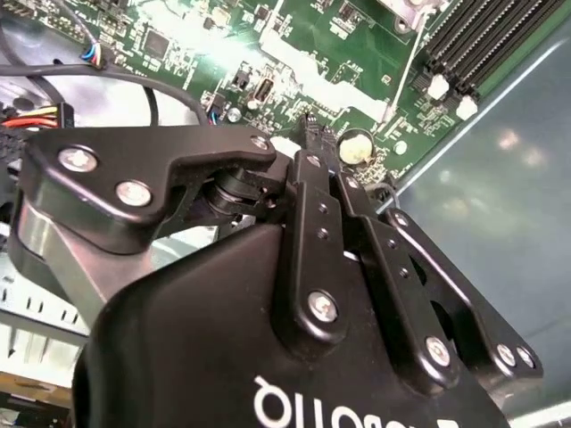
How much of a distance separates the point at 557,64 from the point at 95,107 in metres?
0.252

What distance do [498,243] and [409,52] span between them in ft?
0.521

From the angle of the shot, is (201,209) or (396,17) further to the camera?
(396,17)

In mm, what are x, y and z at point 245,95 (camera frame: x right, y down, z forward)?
(-21, -65, 197)

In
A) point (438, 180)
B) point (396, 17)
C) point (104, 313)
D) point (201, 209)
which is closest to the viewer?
point (104, 313)

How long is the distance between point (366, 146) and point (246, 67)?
0.266ft

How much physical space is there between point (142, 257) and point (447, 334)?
8.8cm

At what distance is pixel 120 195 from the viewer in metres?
0.071

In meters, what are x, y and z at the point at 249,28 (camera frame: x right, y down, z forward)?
(-0.017, -0.091, 0.174)

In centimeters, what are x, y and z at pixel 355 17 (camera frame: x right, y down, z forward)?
(3.5, -9.4, 16.9)

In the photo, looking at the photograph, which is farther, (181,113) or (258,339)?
(181,113)

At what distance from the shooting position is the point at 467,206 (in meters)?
0.226

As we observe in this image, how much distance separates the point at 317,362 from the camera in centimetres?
6.7

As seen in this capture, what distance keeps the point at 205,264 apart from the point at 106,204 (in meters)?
0.022

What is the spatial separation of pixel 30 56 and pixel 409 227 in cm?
22.2

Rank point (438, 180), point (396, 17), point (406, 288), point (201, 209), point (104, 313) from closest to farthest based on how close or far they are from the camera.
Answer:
point (104, 313), point (406, 288), point (201, 209), point (396, 17), point (438, 180)

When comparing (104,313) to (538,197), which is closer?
(104,313)

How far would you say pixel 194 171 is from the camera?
0.098 m

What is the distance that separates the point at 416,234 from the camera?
0.125 metres

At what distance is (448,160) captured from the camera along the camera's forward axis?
0.200 meters

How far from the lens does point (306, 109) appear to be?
0.201m

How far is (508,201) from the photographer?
0.224 meters

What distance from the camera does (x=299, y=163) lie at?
12.6cm
